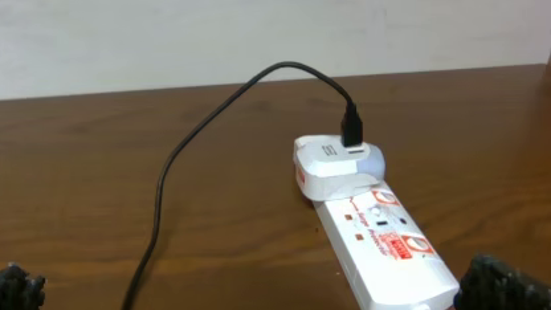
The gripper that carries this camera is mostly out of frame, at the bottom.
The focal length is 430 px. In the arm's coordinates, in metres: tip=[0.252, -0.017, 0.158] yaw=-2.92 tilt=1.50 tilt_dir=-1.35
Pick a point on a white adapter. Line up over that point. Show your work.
White adapter: pixel (339, 170)
Spot straight below the gripper: below the picture
Gap right in the picture: about 0.077 m
Gap up in the picture: about 0.220 m
Picture right, in the arm's axes = (cos(yaw), sin(yaw)) = (cos(-2.92), sin(-2.92)) = (-0.976, -0.220)
Picture up, in the arm's axes = (-sin(yaw), cos(yaw)) = (0.220, -0.976)
Move = gap right * picture right + gap up * picture up = 0.077 * (-0.976, -0.220) + 0.220 * (0.220, -0.976) = (-0.027, -0.232) m
Goal = tip + move = (0.252, -0.017) + (-0.027, -0.232) = (0.225, -0.249) m
Length of the move = sqrt((-0.027)^2 + (-0.232)^2) = 0.234 m
Lined up already (within 0.02 m)? 0.234 >= 0.02, so no
